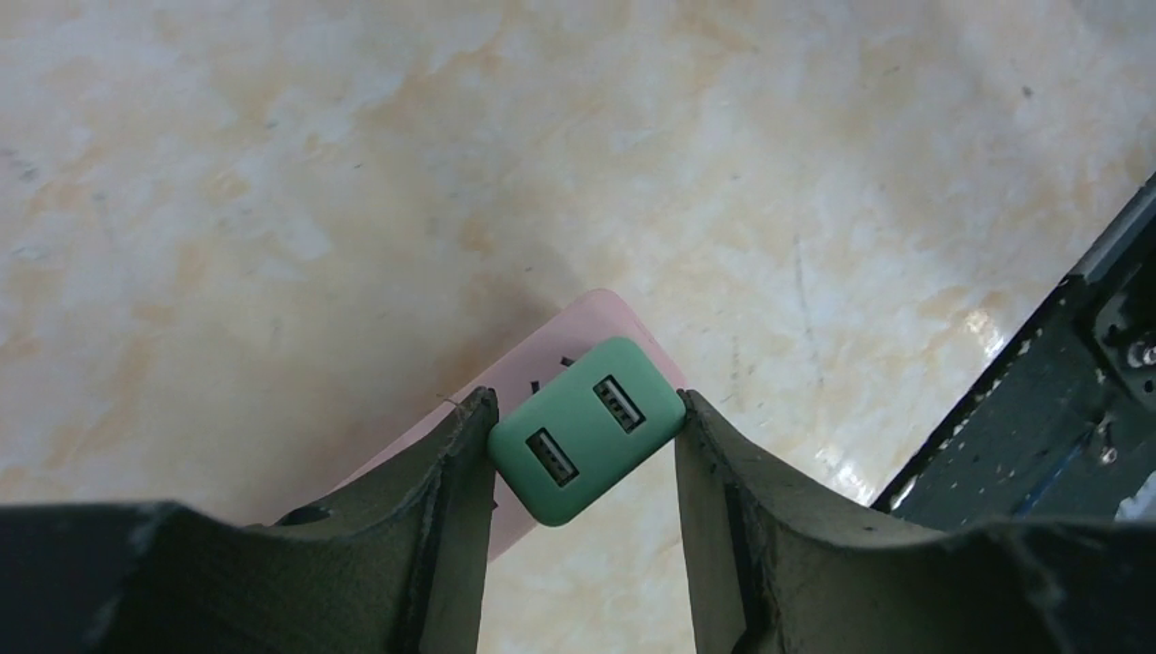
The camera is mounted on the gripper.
### Is the green plug over 0.01 m across? Format: JSON
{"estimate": true}

### The spot occupied by the green plug at column 604, row 414 is where the pink socket strip at column 596, row 319 needs to end up; what move in the camera's left/right, up/down and forward/back directions gets it there? Measure in m. Positive means right and down and forward. Format: JSON
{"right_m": 0.001, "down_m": 0.021, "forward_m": -0.048}

